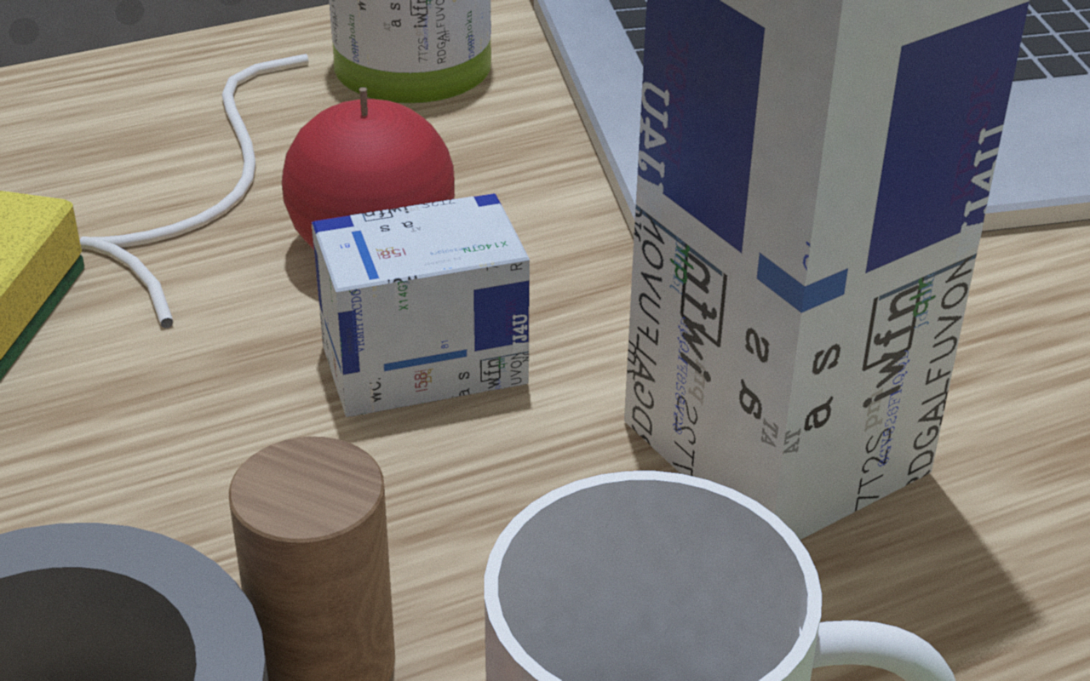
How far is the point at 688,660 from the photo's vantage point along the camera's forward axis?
441 millimetres

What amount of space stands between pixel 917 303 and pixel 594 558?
13.1cm

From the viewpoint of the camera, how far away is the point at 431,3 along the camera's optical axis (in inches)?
27.34

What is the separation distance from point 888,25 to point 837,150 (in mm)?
34

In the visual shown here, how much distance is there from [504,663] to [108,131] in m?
0.407

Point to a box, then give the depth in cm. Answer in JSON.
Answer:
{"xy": [422, 303], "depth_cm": 53.8}

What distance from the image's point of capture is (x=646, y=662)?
446 mm

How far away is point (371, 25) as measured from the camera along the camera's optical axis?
27.62 inches

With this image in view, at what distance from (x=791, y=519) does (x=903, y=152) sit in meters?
0.123

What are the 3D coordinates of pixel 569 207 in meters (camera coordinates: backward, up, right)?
(-0.660, 0.052, 0.010)

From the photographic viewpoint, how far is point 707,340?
0.497m

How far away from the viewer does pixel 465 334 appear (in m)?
0.551

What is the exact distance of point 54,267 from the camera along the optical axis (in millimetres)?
598

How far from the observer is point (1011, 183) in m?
0.655

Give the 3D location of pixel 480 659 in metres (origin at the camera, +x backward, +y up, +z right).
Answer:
(-0.477, -0.090, -0.018)

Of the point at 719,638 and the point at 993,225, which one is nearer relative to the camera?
the point at 719,638

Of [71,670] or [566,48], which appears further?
[566,48]
